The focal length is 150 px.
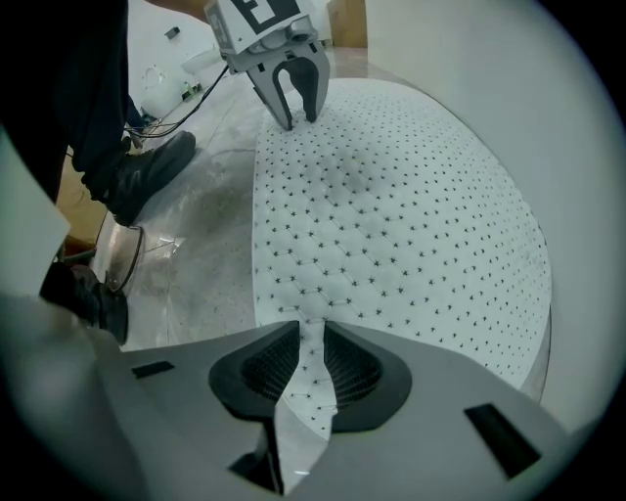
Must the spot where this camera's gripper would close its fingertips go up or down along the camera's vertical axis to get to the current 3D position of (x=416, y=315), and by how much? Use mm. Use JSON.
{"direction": "down", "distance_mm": 44}

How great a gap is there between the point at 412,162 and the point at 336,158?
160 mm

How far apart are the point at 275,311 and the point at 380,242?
7.37 inches

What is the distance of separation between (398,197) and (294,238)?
0.637 ft

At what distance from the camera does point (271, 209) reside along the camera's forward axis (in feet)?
0.853

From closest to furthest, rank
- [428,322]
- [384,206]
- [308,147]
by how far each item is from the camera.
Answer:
1. [428,322]
2. [384,206]
3. [308,147]

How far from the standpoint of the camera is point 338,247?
21.9 cm

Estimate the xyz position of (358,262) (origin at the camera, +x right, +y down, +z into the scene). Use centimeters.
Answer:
(7.1, 2.3, 20.7)

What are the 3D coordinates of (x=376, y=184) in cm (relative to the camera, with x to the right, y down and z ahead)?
(12.1, -11.3, 24.2)

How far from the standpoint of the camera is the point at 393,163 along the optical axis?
25.0cm

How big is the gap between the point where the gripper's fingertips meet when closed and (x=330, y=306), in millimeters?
100

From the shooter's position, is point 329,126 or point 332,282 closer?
point 332,282

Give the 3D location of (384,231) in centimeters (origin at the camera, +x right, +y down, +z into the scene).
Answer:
(11.8, -2.4, 21.5)

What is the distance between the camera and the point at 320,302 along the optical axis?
7.81 inches

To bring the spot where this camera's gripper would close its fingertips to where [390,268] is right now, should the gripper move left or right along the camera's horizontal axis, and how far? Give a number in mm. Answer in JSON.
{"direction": "right", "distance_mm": 125}

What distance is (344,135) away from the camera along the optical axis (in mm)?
292

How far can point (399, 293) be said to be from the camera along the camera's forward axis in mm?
185

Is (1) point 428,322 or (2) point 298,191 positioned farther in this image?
(2) point 298,191

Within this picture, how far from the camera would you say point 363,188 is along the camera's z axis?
9.58 inches

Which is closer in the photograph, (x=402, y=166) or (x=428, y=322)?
(x=428, y=322)

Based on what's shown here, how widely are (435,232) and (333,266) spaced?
0.602 ft

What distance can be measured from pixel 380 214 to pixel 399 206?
0.128 ft

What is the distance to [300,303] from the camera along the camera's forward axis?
20.2 centimetres

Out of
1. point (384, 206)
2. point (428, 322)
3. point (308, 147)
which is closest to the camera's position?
point (428, 322)

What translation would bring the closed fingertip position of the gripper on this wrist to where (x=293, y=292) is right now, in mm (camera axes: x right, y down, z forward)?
(-15, 13, 102)

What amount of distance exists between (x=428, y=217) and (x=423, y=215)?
0.038ft

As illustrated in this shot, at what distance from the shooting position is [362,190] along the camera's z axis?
243mm
